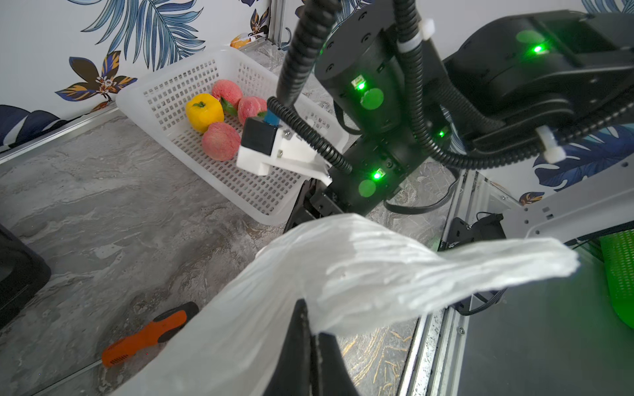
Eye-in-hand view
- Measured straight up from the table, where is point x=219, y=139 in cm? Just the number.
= 5.8
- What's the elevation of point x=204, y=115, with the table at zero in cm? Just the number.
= 5.8
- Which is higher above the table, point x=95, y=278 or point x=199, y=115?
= point x=199, y=115
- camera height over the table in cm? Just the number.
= 40.8
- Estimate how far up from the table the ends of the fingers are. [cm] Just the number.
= 30.4
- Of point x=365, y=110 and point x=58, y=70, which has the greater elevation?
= point x=365, y=110
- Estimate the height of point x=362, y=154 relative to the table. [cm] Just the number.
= 28.2
